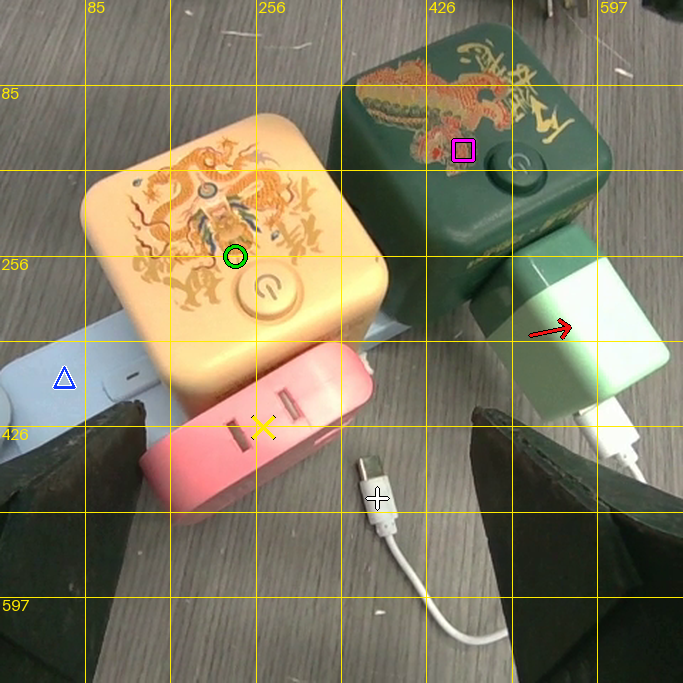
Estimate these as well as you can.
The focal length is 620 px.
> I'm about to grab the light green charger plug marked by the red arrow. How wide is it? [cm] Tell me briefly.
roughly 4.0 centimetres
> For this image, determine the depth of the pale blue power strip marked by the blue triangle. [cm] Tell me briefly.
Roughly 18.2 centimetres.
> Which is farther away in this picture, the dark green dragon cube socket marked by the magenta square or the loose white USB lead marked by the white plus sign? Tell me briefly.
Looks like the loose white USB lead.
